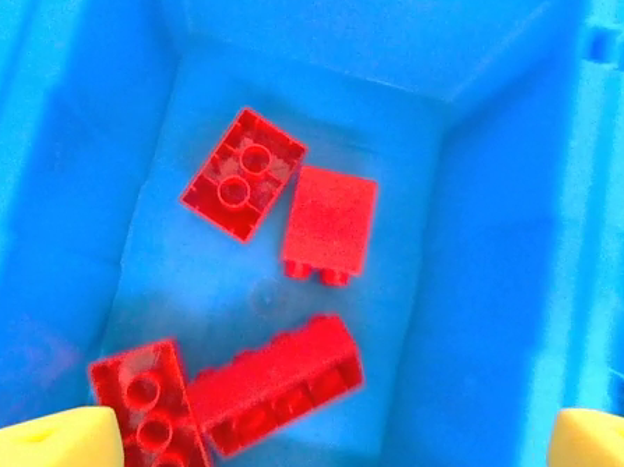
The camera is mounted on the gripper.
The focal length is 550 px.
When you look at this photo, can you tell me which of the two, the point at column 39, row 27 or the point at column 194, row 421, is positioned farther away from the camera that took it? The point at column 194, row 421, by depth.
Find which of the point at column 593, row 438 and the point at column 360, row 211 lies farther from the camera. Probably the point at column 360, row 211.
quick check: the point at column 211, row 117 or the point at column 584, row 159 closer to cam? The point at column 584, row 159 is closest.
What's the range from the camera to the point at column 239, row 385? The depth is 20.5 centimetres.
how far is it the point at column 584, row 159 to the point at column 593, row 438 About 9.1 centimetres.
